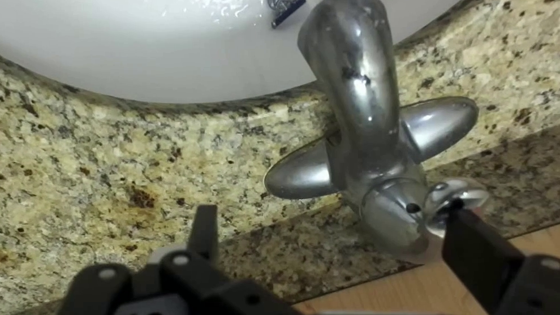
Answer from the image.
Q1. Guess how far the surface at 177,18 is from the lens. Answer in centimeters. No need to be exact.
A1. 27 centimeters

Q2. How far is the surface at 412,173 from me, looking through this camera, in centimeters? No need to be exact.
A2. 26 centimeters

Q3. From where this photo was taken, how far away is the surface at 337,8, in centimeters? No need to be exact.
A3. 19 centimeters

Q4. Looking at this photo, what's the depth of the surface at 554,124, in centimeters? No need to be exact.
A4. 33 centimeters

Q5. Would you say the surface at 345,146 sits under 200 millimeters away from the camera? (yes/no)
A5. No

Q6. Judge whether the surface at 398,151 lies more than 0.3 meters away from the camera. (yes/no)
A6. No

